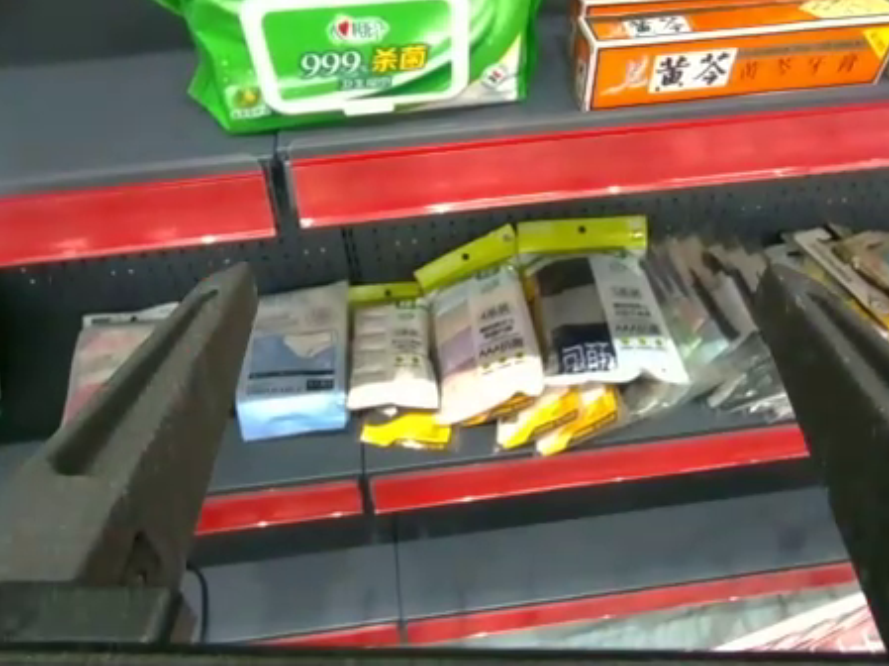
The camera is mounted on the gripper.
Looking at the white pack at (391, 367), how wide is it? Report lengths in centimetres. Answer in JSON.
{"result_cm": 8.5}
Let me know the depth of the green wipes pack at (339, 34). Report lengths in centimetres. Answer in JSON.
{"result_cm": 33.4}
Camera-to-white pack at (391, 367) range? Report lengths in centimetres. Answer in JSON.
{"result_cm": 71.3}
